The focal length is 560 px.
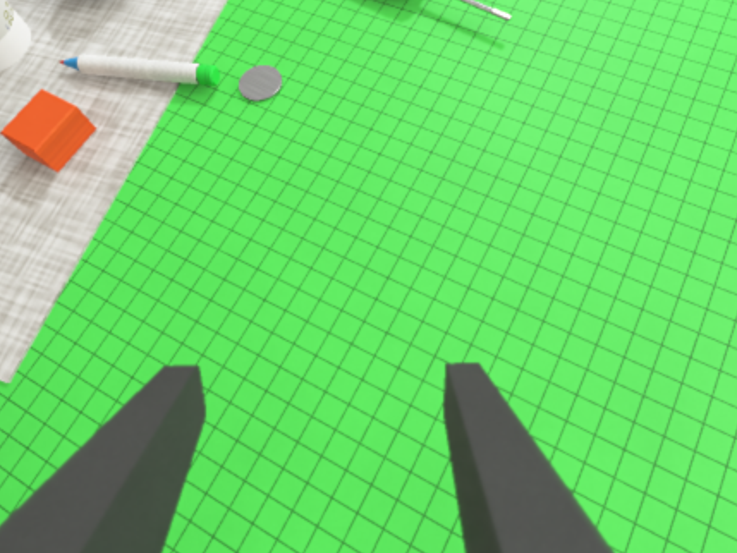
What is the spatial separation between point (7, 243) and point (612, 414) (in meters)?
0.285

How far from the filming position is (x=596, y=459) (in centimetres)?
21.2

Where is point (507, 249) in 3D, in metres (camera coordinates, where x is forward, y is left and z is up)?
(0.247, -0.062, 0.012)

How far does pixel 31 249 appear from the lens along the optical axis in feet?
0.889

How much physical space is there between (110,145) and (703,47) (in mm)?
305

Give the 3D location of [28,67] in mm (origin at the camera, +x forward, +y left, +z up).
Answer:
(317, 195, 120)

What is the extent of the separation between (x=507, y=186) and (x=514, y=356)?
0.080 meters

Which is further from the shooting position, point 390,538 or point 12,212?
point 12,212

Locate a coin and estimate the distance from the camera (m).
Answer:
(260, 83), 0.294 m

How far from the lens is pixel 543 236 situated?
247 mm

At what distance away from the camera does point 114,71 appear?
0.299 m

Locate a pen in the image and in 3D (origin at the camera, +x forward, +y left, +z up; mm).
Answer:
(145, 69), at (294, 119, 110)

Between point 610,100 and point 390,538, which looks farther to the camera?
point 610,100

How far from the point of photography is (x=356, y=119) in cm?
28.1

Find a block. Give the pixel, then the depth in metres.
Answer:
(48, 129), 0.272 metres

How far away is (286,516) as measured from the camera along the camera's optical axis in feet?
0.712

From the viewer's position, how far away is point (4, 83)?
0.314 m

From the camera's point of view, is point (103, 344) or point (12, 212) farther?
point (12, 212)

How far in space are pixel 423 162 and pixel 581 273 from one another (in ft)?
0.291

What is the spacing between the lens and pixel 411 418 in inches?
8.86
